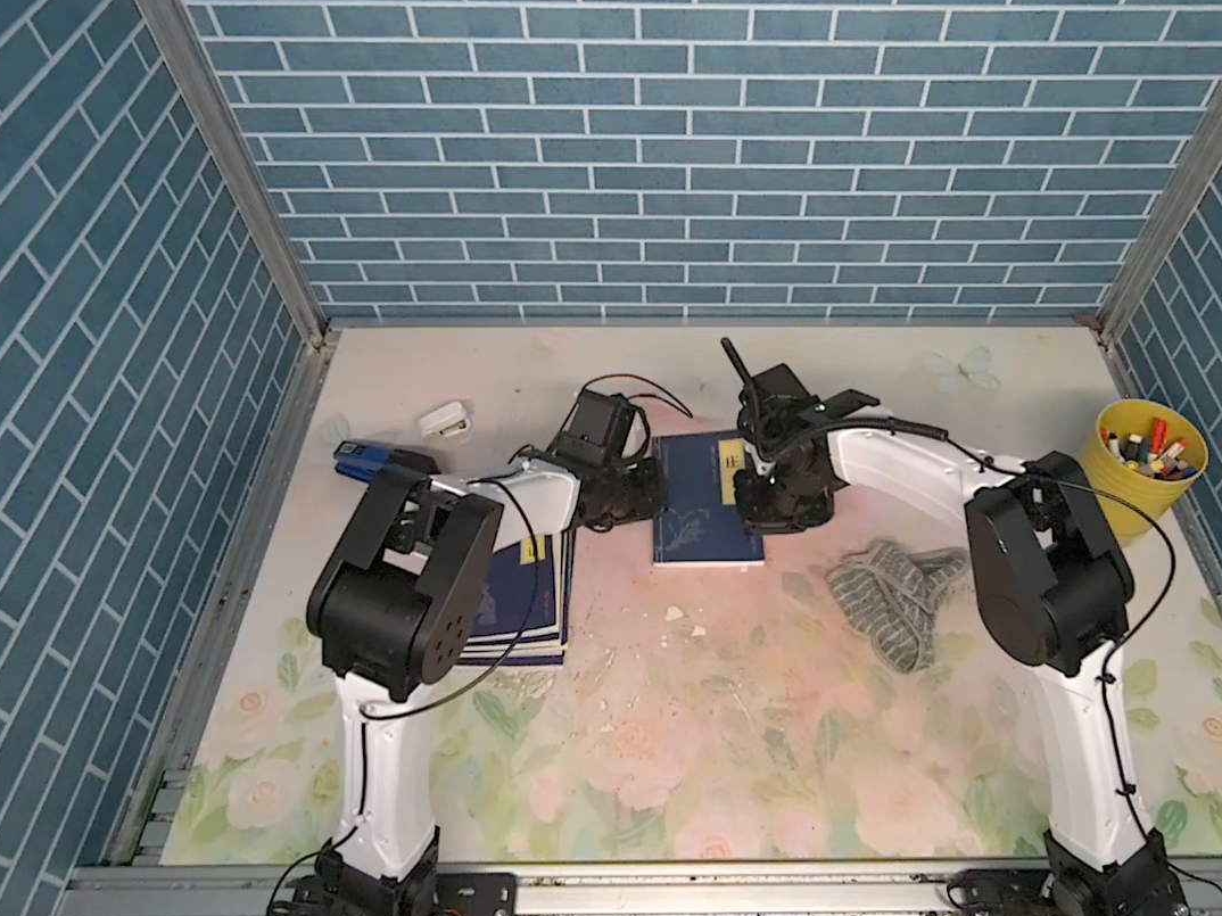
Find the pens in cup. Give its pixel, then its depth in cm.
(1152, 455), 96.0 cm
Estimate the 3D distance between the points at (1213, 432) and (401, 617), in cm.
99.6
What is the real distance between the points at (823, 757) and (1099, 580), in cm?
38.0
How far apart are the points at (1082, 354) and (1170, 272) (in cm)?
15.7
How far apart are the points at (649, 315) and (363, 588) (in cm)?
77.8
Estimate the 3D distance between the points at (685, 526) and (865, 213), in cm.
48.4
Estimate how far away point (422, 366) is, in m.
1.194
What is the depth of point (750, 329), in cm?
125.5
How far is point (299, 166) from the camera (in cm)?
106.5
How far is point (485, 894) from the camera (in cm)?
75.8
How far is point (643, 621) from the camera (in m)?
0.943
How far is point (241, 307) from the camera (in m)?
1.081
